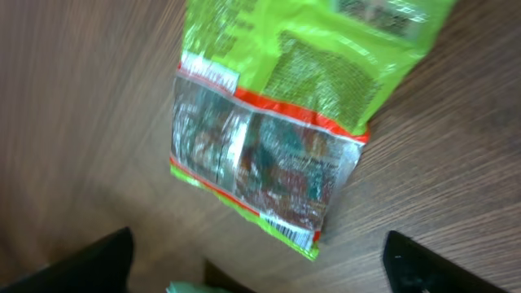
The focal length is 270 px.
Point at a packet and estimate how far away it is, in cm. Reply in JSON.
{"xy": [295, 65], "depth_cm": 14.3}
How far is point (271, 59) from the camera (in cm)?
14.8
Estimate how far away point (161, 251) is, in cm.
30.5
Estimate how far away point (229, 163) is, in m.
0.175
